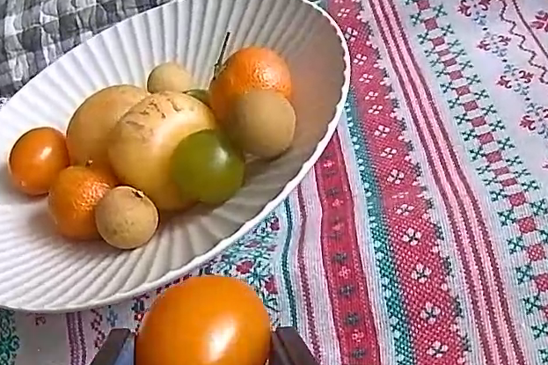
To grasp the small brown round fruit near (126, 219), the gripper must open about 2.6 cm.
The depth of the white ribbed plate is 30.1 cm.
